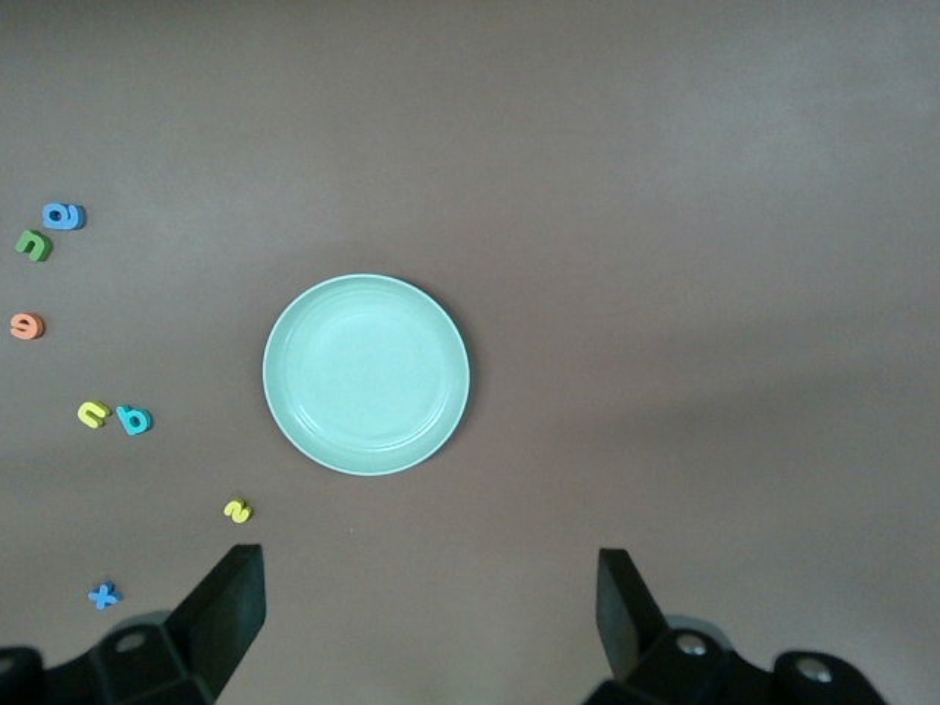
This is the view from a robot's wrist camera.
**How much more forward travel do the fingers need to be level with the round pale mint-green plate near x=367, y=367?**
40.6 cm

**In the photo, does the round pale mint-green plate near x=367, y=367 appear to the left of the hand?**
yes

